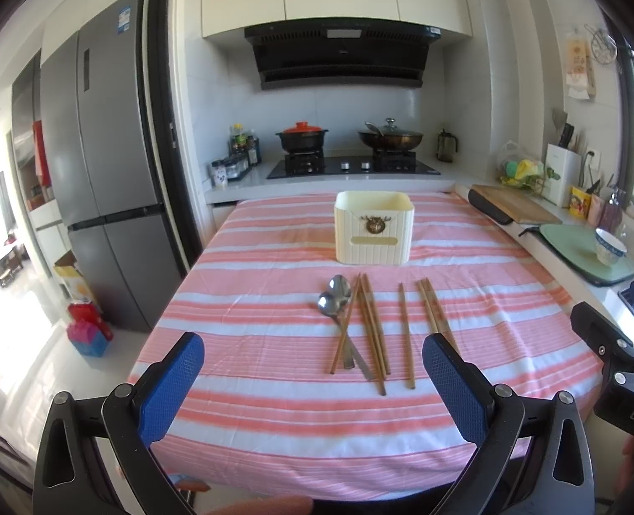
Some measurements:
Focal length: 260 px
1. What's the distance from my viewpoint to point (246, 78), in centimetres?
119.5 cm
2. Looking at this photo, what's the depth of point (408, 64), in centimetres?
102.5 cm
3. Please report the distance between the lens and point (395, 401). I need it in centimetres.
27.8 cm
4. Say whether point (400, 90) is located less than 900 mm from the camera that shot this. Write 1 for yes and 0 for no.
0
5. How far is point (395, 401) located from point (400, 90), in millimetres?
1540 mm
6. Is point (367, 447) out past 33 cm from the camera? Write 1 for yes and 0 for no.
0
